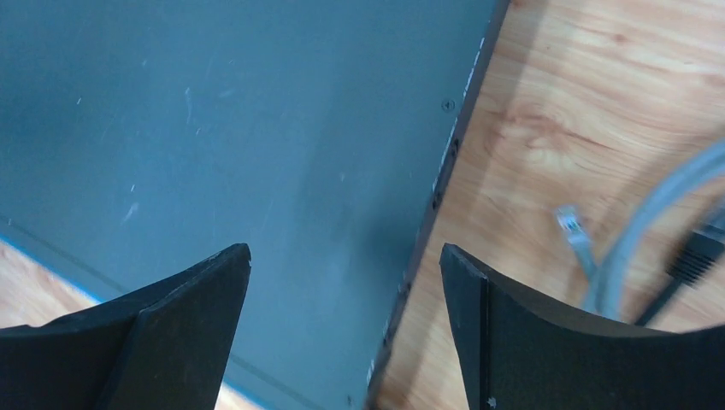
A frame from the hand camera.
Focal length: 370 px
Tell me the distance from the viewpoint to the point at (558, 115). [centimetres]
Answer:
18.6 cm.
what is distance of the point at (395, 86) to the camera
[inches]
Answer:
6.7 in.
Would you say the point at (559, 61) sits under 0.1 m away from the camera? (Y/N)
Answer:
N.
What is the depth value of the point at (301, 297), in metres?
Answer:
0.196 m.
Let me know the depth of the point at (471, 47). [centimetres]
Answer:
15.8 cm.
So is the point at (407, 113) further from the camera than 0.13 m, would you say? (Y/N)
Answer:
Y.
